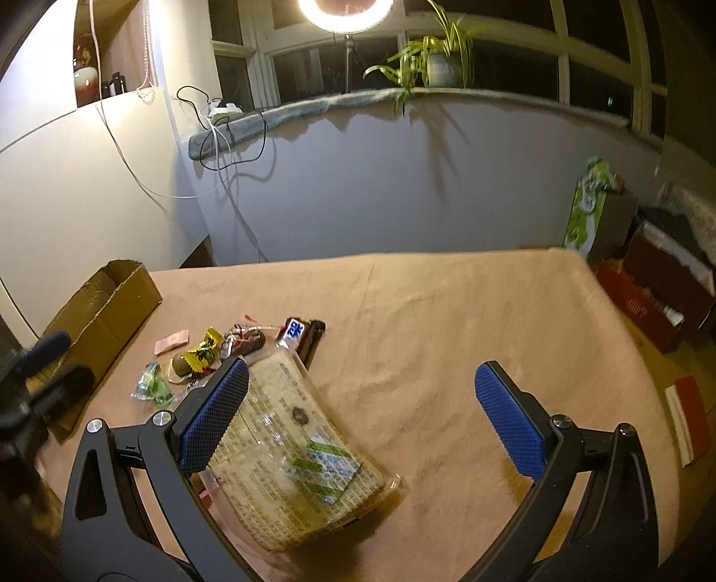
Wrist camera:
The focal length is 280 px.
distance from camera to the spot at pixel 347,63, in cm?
Around 58.8 cm

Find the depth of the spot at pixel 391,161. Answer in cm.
Around 62.6 cm

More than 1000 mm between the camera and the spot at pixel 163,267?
Nope

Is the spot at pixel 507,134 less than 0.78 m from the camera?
Yep

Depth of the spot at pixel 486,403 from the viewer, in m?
Around 0.095 m

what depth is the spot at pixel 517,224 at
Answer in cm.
Around 68.2 cm

